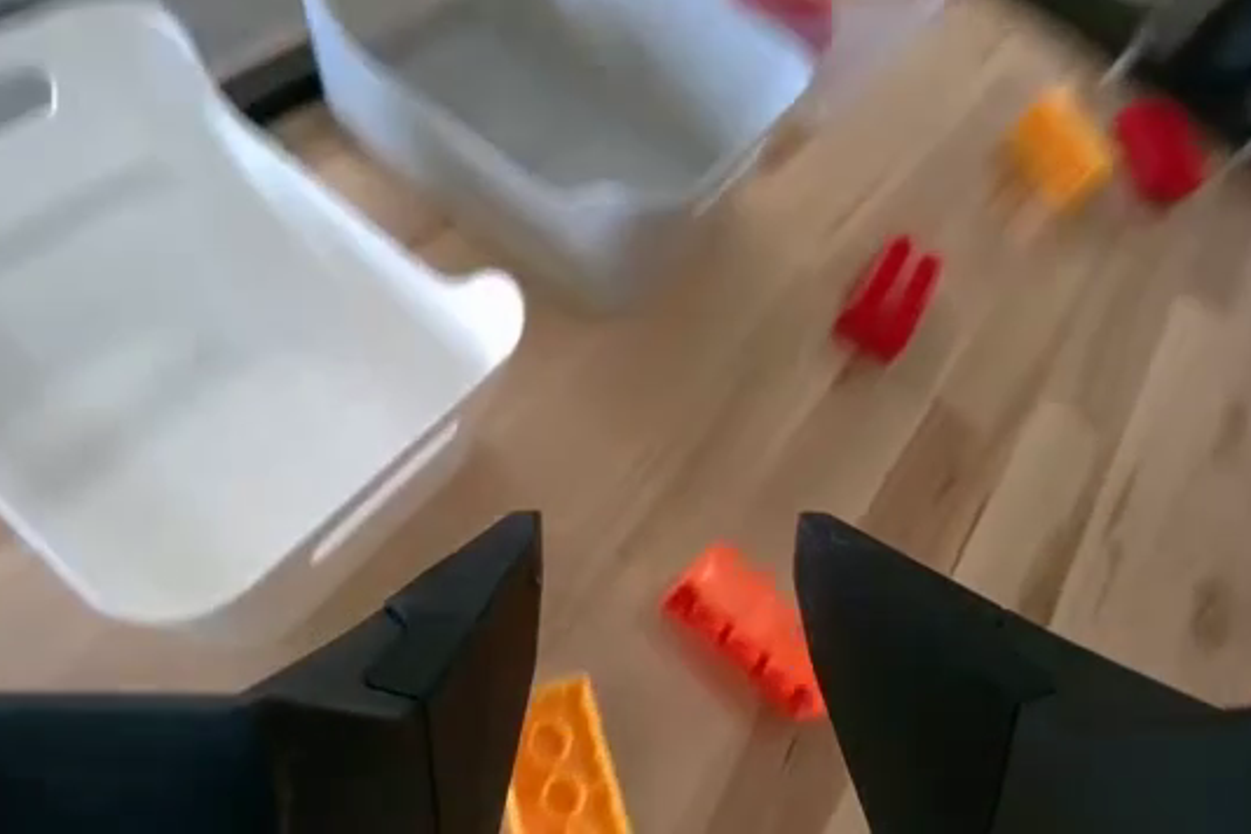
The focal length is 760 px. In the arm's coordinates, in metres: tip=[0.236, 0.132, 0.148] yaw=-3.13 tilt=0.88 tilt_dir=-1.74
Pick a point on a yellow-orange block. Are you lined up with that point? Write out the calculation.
Yellow-orange block: pixel (561, 755)
Spot straight below the gripper: (546, 711)
Error right in the picture ~ 0.005 m
Error up in the picture ~ -0.013 m
Picture right, in the arm's axes = (cos(yaw), sin(yaw)) = (cos(-3.13), sin(-3.13)) = (-1.000, -0.012)
Picture up, in the arm's axes = (-sin(yaw), cos(yaw)) = (0.012, -1.000)
Move = error right * picture right + error up * picture up = 0.005 * (-1.000, -0.012) + (-0.013) * (0.012, -1.000) = (-0.005, 0.013) m
Goal = tip + move = (0.236, 0.132) + (-0.005, 0.013) = (0.231, 0.145) m
Length of the move = sqrt((-0.005)**2 + 0.013**2) = 0.014 m
Lined up (within 0.02 m)? 0.014 < 0.02, so yes
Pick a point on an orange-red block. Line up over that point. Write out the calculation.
Orange-red block: pixel (743, 626)
Spot straight below the gripper: (546, 711)
Error right in the picture ~ 0.064 m
Error up in the picture ~ 0.027 m
Picture right, in the arm's axes = (cos(yaw), sin(yaw)) = (cos(-3.13), sin(-3.13)) = (-1.000, -0.012)
Picture up, in the arm's axes = (-sin(yaw), cos(yaw)) = (0.012, -1.000)
Move = error right * picture right + error up * picture up = 0.064 * (-1.000, -0.012) + 0.027 * (0.012, -1.000) = (-0.064, -0.028) m
Goal = tip + move = (0.236, 0.132) + (-0.064, -0.028) = (0.172, 0.104) m
Length of the move = sqrt((-0.064)**2 + (-0.028)**2) = 0.070 m
Lined up to begin with (within 0.02 m)? 0.070 >= 0.02, so no
